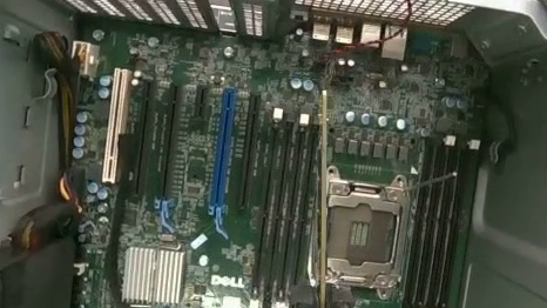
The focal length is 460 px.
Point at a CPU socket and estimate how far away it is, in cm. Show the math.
Position in the image: (366, 221)
Endpoints: (360, 286), (368, 183)
Size in the image = √((368 - 360)² + (286 - 183)²) = 103 px
True size ≈ 8.4 cm
Distance = focal length · true size / size in the image = 460 · 8.4 / 103 = 37.5 cm
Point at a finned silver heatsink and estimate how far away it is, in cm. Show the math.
Position in the image: (153, 272)
Endpoints: (123, 274), (184, 279)
Size in the image = √((184 - 123)² + (279 - 274)²) = 61 px
True size ≈ 4.7 cm
Distance = focal length · true size / size in the image = 460 · 4.7 / 61 = 35.4 cm
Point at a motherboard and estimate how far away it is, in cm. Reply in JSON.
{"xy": [218, 174], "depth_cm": 35.9}
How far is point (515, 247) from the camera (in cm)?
32.1
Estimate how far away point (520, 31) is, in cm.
26.3
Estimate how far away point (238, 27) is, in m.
0.334
